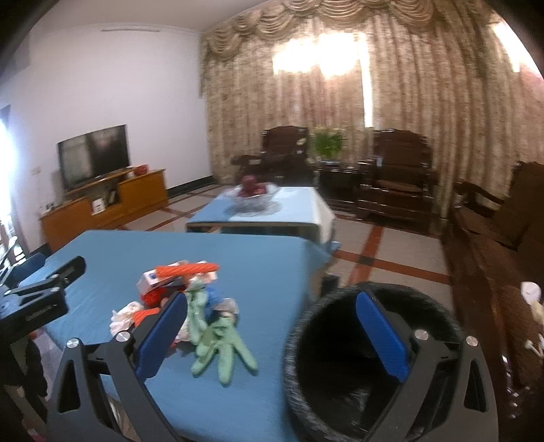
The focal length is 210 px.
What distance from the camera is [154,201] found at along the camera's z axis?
9.180 feet

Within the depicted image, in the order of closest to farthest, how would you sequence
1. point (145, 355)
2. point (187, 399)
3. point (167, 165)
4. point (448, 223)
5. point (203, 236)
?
point (145, 355) < point (187, 399) < point (203, 236) < point (448, 223) < point (167, 165)

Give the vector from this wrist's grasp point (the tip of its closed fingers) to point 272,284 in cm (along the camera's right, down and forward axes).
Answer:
(-0.2, 8.5, 33.4)

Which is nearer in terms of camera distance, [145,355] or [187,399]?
[145,355]

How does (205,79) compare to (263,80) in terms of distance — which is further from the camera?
(205,79)

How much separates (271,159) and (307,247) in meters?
2.403

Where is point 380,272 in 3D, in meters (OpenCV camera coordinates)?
(0.710, 0.270, 1.217)

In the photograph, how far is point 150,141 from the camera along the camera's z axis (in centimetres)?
278.3

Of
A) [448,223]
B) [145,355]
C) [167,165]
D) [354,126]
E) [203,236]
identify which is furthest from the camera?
[167,165]

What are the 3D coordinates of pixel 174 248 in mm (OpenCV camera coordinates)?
(-327, 57, 647)

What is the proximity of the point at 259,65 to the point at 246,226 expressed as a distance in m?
3.260

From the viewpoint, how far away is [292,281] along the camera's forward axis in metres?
0.469

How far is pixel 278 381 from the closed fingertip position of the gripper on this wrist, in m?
0.217

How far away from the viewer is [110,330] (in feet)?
1.024

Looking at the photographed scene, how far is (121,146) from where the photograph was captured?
2.240 m

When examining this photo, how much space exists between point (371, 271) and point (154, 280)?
1253 millimetres

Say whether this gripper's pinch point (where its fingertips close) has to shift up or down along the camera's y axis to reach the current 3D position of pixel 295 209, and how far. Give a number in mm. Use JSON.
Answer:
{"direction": "up", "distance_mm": 133}

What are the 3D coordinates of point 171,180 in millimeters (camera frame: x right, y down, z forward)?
(-1806, -908, 3339)

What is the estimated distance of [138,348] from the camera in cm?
6.2

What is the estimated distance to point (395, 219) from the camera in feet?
6.401

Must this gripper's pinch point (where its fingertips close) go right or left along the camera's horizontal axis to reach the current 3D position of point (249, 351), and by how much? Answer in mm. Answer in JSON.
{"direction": "left", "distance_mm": 38}

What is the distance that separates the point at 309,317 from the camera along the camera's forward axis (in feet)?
1.068

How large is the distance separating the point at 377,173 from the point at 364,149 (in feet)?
1.458

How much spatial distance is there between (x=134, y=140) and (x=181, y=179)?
1.201 metres

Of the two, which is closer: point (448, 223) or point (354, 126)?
point (448, 223)

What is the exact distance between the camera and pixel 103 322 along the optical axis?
330mm

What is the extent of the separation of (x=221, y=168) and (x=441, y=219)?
12.536 feet
